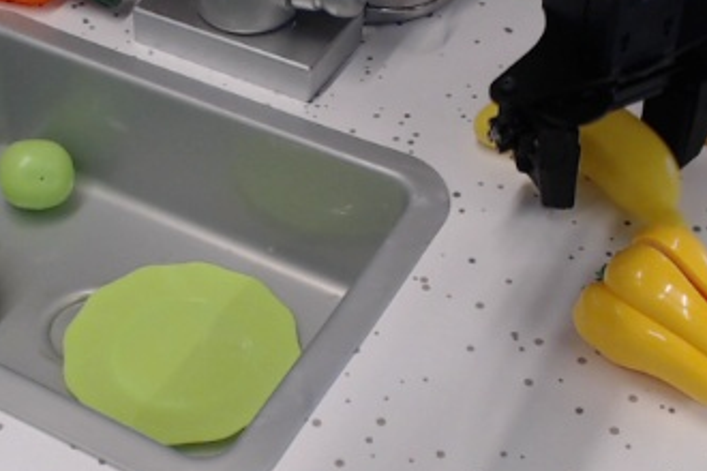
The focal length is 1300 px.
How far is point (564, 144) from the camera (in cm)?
46.1
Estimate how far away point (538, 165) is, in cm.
46.8
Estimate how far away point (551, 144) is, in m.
0.46
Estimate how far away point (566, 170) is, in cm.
47.3
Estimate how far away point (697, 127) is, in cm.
48.6
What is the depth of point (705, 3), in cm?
46.3
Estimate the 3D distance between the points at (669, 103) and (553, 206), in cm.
6.0
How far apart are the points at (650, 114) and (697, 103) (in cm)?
3.8
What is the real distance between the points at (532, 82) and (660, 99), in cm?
7.8
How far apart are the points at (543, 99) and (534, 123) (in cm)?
0.9
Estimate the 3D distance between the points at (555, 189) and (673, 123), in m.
0.06
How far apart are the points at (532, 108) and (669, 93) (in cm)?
6.9
